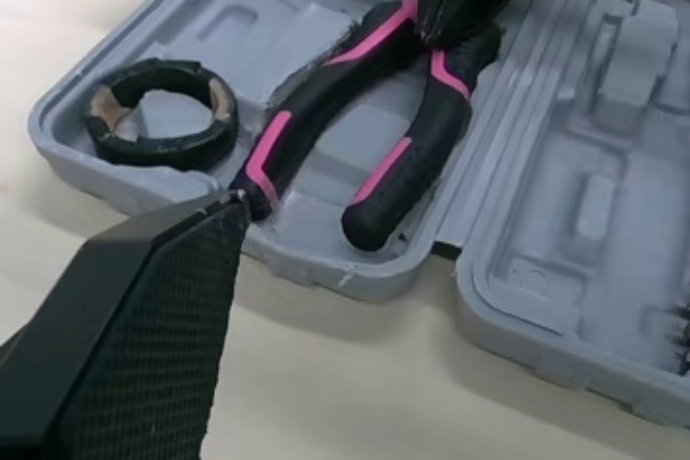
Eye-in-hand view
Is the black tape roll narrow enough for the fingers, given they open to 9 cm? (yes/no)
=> Yes
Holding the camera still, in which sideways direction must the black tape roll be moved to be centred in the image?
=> right
